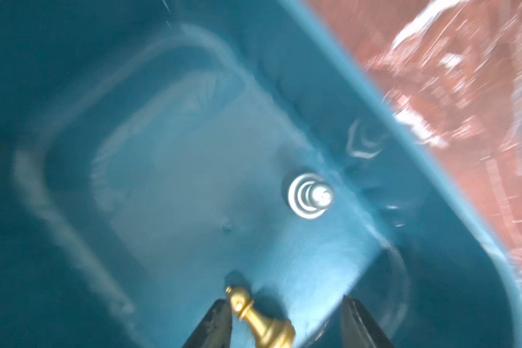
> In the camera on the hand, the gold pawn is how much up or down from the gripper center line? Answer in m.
0.049 meters down relative to the gripper axis.
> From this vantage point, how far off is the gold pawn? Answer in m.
Approximately 0.136 meters.
